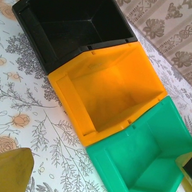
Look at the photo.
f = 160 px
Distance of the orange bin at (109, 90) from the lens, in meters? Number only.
0.335
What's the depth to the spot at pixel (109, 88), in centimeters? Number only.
33.7
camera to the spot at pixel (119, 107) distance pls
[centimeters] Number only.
33.3
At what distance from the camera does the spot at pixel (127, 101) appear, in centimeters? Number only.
35.0
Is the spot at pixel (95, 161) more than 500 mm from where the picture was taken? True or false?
False.
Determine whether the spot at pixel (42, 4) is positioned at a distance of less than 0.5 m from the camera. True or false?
True.
